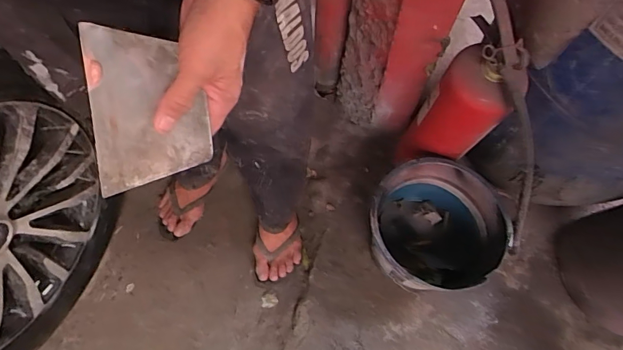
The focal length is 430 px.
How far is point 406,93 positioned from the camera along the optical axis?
87.2cm

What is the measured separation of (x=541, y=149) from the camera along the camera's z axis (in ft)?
2.29

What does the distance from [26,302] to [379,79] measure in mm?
828

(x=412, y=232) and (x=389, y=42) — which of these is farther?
(x=412, y=232)

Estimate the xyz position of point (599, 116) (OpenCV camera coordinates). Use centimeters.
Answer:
(35.9, -7.3, 53.4)

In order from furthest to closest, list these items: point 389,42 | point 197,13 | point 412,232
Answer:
1. point 412,232
2. point 389,42
3. point 197,13

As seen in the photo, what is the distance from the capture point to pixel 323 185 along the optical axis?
1.04 metres

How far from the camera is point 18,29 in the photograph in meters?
0.45

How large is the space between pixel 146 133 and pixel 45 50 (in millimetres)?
245

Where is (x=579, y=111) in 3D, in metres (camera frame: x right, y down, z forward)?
(0.356, -0.085, 0.569)

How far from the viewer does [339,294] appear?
908mm

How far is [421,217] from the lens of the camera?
90.9cm

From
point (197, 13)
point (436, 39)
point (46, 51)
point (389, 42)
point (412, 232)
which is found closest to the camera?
point (197, 13)

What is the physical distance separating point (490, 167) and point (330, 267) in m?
0.39

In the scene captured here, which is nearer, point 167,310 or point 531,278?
point 531,278

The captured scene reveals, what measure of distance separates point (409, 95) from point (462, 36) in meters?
0.41

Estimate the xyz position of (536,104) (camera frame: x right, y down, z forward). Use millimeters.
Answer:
(345, -109, 658)

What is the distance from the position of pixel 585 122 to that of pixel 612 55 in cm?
10.7

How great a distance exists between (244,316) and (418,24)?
2.251 feet

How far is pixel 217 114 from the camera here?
38.0 centimetres

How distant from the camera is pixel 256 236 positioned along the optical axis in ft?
3.26

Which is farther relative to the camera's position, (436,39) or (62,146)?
(62,146)

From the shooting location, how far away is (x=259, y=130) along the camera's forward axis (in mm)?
650
